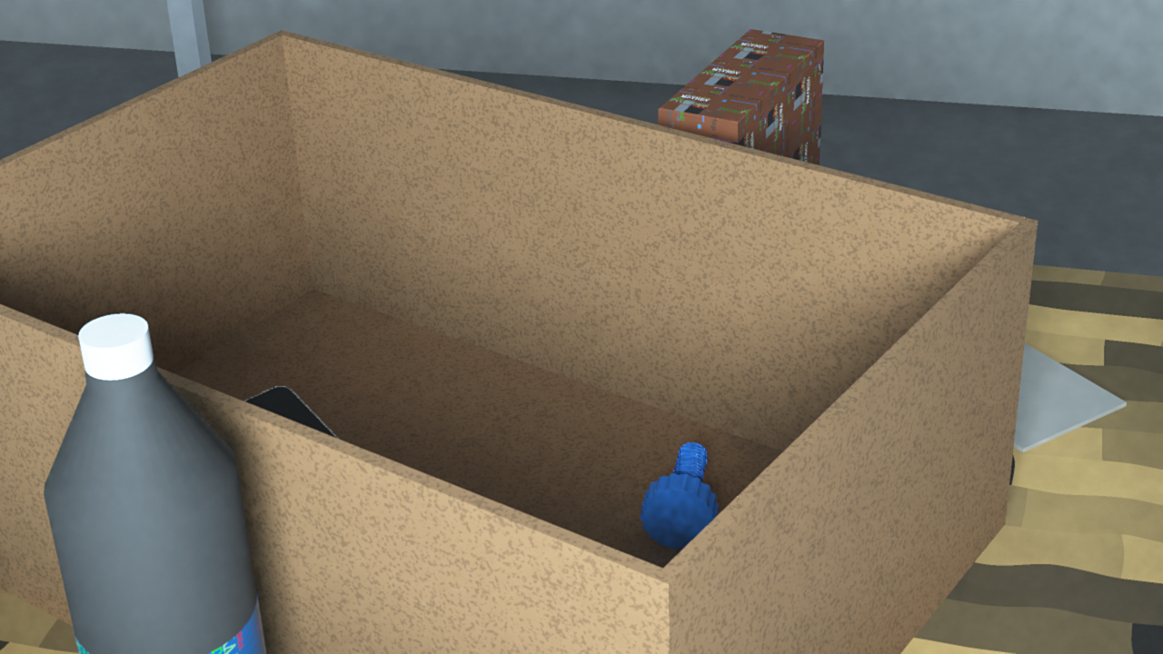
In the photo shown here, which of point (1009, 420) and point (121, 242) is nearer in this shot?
point (1009, 420)

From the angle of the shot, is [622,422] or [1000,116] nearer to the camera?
[622,422]

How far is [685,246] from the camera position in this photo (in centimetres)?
121.6

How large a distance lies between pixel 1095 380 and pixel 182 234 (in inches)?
26.45

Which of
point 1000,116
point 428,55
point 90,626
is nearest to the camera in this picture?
point 90,626

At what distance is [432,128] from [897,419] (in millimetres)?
483

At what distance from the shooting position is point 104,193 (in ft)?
4.106

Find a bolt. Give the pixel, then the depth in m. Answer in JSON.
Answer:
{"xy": [680, 500], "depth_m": 1.135}

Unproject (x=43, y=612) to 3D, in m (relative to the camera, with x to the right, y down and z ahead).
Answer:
(-0.334, 0.177, 1.126)

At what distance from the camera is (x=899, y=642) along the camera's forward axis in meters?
1.061

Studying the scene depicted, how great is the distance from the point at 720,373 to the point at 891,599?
26.3cm

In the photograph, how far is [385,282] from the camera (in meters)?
1.410

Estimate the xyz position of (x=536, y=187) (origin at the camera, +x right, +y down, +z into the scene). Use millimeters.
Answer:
(-31, -98, 1272)

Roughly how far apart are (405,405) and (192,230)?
0.672ft

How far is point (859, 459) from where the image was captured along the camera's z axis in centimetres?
92.8

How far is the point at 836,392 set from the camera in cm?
119.5

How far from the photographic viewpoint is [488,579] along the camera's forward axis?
2.800ft

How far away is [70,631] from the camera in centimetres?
110.9
